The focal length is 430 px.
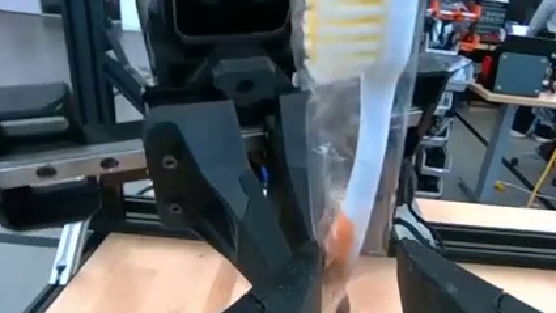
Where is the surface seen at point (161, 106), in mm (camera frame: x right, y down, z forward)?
(-38, -16, 143)

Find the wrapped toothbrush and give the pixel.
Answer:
(353, 102)

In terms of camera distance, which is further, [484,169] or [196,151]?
[484,169]

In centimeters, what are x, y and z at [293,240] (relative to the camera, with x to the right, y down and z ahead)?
(0.5, 2.7, 13.7)

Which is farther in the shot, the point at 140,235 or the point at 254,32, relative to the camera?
the point at 140,235

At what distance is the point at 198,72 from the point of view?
6.60 inches

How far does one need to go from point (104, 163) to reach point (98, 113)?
383 millimetres

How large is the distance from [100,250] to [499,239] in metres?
0.547

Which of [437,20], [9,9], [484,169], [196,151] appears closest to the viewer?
[196,151]

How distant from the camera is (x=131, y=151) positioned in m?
0.163

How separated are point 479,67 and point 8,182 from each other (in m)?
2.264

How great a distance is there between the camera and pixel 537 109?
9.917 feet

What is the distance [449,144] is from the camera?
329.0 cm

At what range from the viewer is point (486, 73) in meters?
2.038

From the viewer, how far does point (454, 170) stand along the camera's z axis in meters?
2.820

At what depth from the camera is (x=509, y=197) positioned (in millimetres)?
2563

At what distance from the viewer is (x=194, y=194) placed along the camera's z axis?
15.9 centimetres

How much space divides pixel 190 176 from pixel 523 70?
85.93 inches
